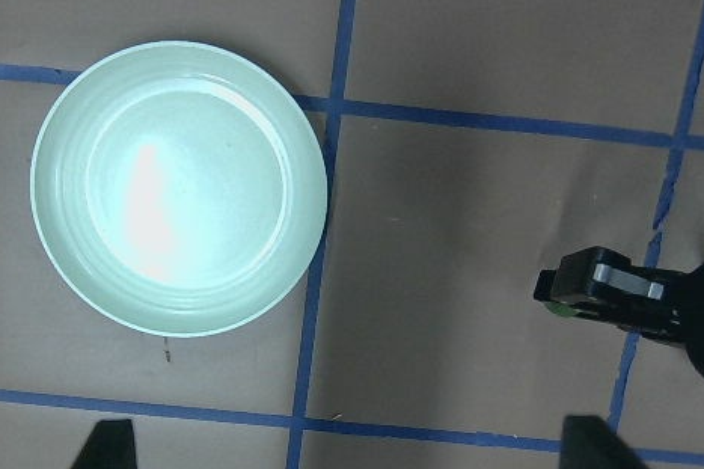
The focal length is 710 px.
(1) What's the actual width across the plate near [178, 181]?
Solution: 19.4 cm
